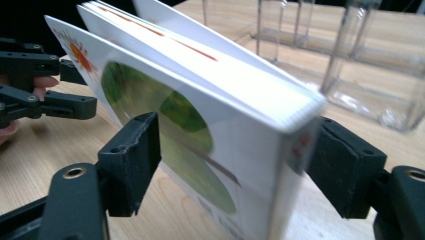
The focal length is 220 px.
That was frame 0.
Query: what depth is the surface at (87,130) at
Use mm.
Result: 247 millimeters
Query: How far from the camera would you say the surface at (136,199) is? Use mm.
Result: 74 millimeters
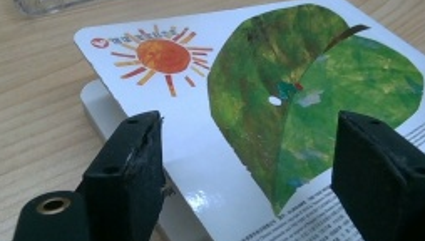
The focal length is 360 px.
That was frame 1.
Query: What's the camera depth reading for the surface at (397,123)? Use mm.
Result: 163 millimeters
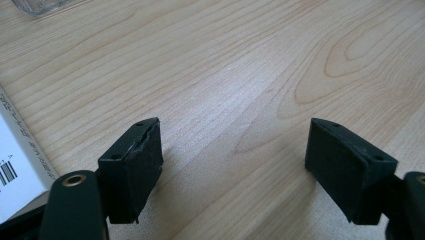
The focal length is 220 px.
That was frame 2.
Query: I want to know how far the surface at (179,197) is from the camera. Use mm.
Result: 97 millimeters
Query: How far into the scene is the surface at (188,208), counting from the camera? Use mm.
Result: 94 millimeters
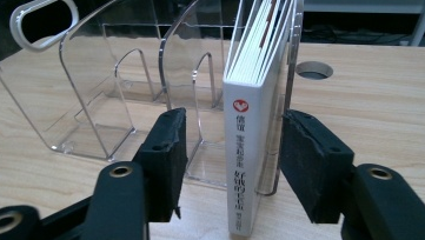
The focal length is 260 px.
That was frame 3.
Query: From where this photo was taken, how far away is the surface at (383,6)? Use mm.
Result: 1433 millimeters
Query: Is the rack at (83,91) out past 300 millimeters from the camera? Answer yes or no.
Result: no
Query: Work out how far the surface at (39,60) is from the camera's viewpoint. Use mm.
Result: 247 millimeters
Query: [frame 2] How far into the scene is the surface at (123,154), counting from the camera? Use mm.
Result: 63 millimeters
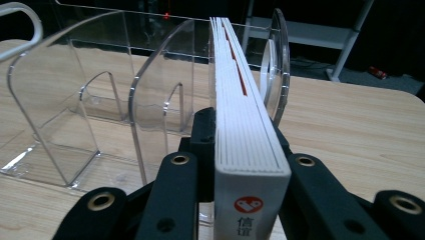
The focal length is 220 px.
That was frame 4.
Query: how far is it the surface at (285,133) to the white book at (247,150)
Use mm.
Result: 234 millimeters
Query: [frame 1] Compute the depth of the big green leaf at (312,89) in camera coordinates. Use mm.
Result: 165 millimeters
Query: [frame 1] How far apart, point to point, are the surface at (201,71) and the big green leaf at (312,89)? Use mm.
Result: 51 millimeters
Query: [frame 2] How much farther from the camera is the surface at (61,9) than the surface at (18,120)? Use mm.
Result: 53 millimeters
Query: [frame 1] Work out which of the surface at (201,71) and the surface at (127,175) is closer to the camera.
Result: the surface at (127,175)
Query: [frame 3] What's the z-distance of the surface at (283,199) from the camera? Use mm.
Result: 207 millimeters
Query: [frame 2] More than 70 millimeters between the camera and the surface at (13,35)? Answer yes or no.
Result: yes
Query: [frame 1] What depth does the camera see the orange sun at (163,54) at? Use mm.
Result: 161 millimeters
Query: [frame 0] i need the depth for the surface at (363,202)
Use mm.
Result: 69 millimeters
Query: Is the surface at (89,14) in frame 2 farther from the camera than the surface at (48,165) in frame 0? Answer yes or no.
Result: no
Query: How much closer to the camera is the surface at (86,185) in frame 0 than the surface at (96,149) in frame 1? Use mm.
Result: 101 millimeters
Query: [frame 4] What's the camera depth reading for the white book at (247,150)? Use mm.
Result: 62 millimeters
